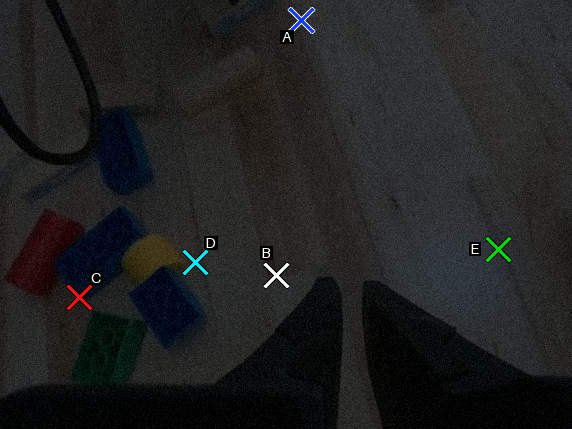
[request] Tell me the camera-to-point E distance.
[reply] 27.4 cm
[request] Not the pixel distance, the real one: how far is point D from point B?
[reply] 6.4 cm
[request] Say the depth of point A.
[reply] 37.5 cm
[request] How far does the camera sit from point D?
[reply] 32.0 cm
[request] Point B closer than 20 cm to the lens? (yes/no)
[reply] No
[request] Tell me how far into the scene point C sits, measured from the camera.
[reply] 33.2 cm
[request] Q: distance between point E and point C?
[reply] 30.7 cm
